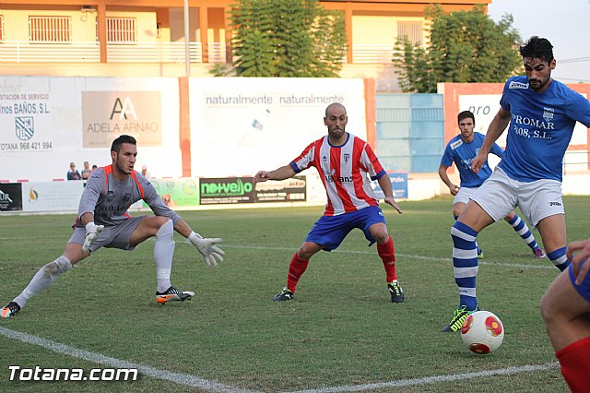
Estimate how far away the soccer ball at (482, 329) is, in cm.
630.1
